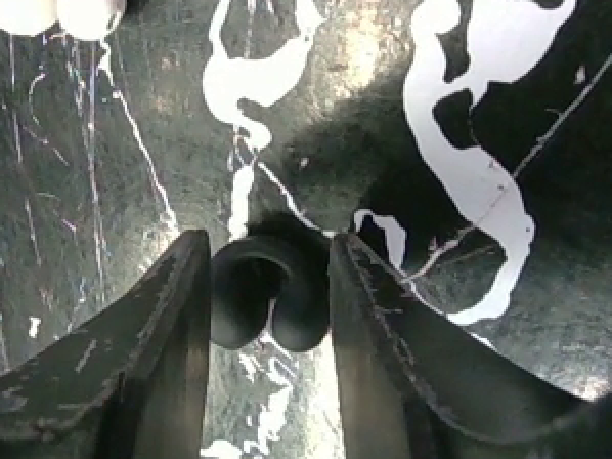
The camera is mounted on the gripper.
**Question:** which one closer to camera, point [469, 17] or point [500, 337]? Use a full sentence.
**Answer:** When point [469, 17] and point [500, 337] are compared by distance to the camera, the closer is point [469, 17].

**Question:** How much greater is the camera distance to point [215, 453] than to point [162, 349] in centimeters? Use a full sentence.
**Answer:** Point [215, 453] is more remote from the camera than point [162, 349] by 11.5 cm.

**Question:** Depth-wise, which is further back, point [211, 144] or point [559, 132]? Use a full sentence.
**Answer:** Comparing point [559, 132] and point [211, 144], the more distant object is point [211, 144].

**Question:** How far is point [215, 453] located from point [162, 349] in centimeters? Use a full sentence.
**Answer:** The vector from point [215, 453] to point [162, 349] has a length of 12.3 cm.

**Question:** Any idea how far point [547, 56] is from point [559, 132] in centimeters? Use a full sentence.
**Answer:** The real-world distance between point [547, 56] and point [559, 132] is approximately 1.2 cm.

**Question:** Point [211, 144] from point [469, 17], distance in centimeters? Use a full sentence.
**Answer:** As the crow flies, point [211, 144] to point [469, 17] is 5.9 cm.

